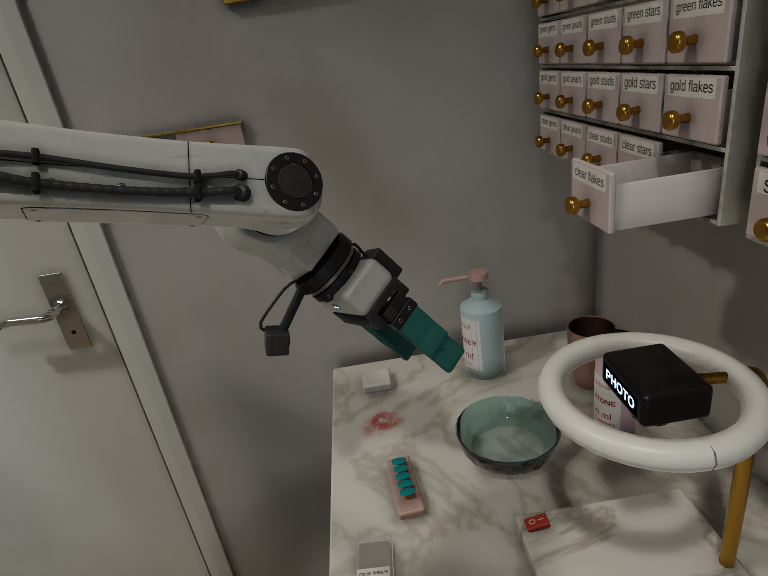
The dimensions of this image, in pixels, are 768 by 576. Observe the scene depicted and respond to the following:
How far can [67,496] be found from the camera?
43.29 inches

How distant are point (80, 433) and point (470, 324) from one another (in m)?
0.81

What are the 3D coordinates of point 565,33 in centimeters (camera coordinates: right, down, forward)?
(22.6, -31.7, 64.7)

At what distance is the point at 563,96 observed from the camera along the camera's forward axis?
653mm

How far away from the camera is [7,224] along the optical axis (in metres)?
0.87

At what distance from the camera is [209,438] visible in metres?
1.06

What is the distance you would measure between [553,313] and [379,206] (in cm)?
40.3

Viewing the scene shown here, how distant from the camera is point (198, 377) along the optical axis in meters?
1.00

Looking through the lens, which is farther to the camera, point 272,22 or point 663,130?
point 272,22

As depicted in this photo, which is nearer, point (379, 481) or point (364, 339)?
point (379, 481)

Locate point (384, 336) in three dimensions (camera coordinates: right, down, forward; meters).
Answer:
(0.001, 0.054, 0.580)

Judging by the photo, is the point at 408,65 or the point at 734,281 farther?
the point at 408,65

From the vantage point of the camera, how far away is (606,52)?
1.826ft

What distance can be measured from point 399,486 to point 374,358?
0.38m

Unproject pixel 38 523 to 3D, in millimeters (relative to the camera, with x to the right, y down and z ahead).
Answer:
(-745, 508, 1122)

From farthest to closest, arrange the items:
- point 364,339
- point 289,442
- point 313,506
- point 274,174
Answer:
point 313,506, point 289,442, point 364,339, point 274,174

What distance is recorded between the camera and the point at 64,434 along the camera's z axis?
1039mm

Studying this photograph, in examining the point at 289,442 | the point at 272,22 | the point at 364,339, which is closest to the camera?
the point at 272,22

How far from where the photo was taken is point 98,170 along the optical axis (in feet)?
1.10

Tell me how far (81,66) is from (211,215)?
1.929 feet

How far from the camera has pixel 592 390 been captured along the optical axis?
2.668 feet

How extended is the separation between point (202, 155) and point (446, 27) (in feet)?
1.88

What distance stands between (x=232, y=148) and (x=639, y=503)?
1.886 feet
